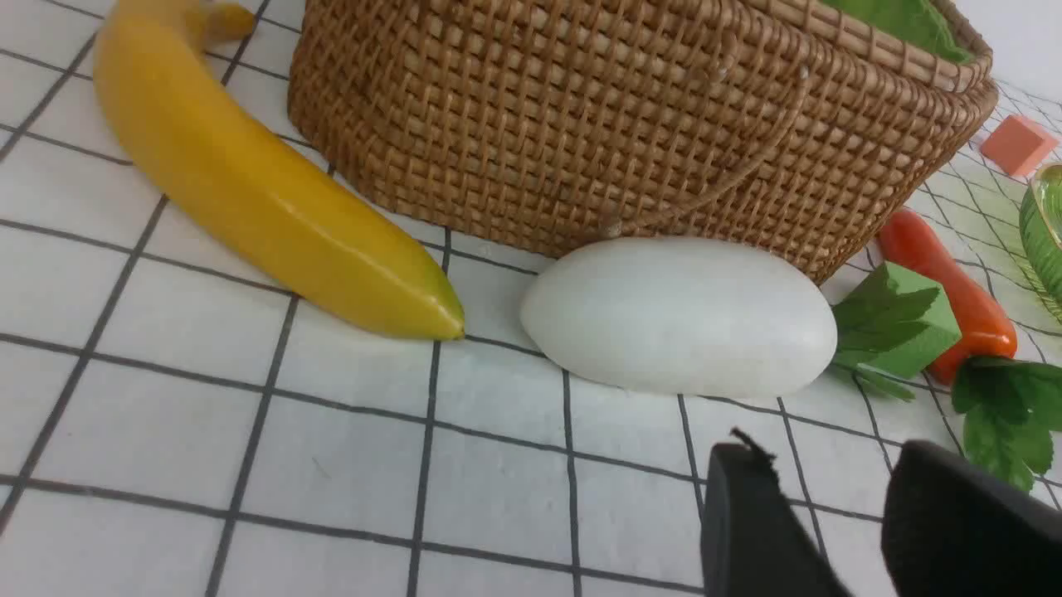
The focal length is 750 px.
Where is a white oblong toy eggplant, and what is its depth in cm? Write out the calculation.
Pixel: (680, 315)
Opposite edges: (521, 306), (834, 325)
Size in the image = √((834 − 521)² + (325 − 306)²) = 314 px
Real size ≈ 12.0 cm
Depth = focal length × real size ÷ size in the image = 750 × 12.0 ÷ 314 = 28.7 cm
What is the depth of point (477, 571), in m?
0.214
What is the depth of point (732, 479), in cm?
10.1
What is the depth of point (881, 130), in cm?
26.2
